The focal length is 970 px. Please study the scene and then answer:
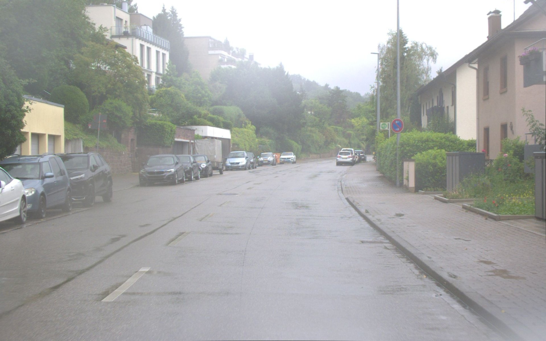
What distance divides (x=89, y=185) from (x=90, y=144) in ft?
71.6

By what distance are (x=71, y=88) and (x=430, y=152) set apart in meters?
25.7

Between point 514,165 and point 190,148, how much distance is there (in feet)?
157

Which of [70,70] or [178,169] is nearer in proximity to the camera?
[178,169]

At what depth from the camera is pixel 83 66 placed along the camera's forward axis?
65512mm

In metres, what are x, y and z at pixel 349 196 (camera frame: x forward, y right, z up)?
(33.63, 2.71, -1.01)

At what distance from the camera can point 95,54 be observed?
63714 mm

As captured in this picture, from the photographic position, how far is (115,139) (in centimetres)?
5576

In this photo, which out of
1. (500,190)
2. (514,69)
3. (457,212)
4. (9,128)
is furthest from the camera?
(514,69)

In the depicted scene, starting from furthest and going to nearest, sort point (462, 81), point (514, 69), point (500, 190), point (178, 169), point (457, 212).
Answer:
1. point (462, 81)
2. point (178, 169)
3. point (514, 69)
4. point (500, 190)
5. point (457, 212)

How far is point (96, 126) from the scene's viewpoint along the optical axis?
54043mm

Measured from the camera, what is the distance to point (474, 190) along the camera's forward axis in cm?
2772

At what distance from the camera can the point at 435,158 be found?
37181 millimetres

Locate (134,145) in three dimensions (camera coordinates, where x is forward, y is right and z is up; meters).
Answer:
(60.76, -8.50, 1.33)

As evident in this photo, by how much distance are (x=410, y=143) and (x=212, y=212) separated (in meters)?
17.2

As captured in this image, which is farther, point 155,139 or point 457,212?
point 155,139

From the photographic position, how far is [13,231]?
20.1m

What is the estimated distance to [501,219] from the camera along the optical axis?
20530mm

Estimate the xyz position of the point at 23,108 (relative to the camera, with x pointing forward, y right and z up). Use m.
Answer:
(34.00, -8.65, 2.04)

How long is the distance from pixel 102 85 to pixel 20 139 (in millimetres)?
27608

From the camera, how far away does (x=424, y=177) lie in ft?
122

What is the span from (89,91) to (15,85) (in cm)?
2250

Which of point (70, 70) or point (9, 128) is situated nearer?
point (9, 128)
